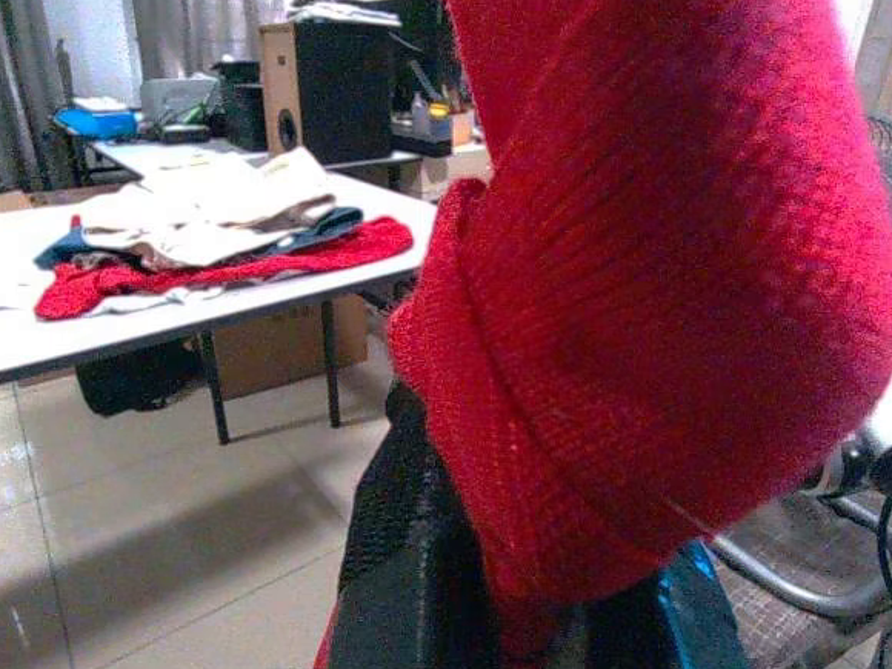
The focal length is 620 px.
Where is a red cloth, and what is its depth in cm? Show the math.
Position in the image: (76, 291)
Edge pixels: (44, 294), (410, 240)
Size in the image = √((410 − 44)² + (294 − 240)²) = 370 px
Actual size ≈ 48.6 cm
Distance = focal length × actual size / size in the image = 620 × 48.6 / 370 = 81.4 cm
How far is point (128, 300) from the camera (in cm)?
76.3
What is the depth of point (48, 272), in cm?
83.2
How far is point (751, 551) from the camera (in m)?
0.80
